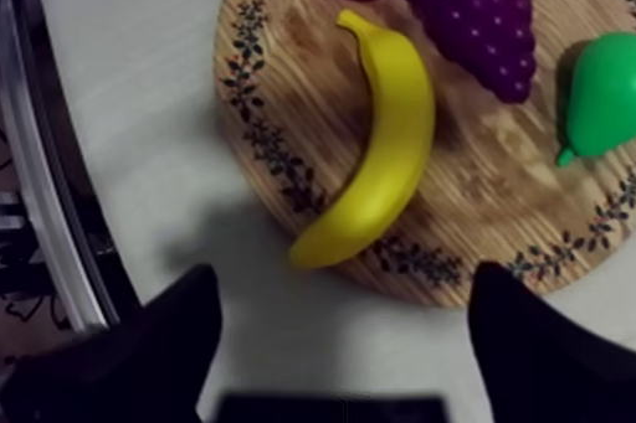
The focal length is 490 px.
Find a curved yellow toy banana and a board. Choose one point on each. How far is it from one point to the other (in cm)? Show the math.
Curved yellow toy banana: at (360, 216), depth ≈ 23.1 cm
Board: at (526, 215), depth ≈ 27.2 cm
Offset across the image ≈ 9.6 cm
Depth offset = 27.2 - 23.1 = 4.1 cm
Total distance = √(offset across the image² + depth offset²) = √(9.6² + 4.1²) = 10.4 cm
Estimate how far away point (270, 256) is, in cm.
26.6
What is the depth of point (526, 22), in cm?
24.3
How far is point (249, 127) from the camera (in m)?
0.259
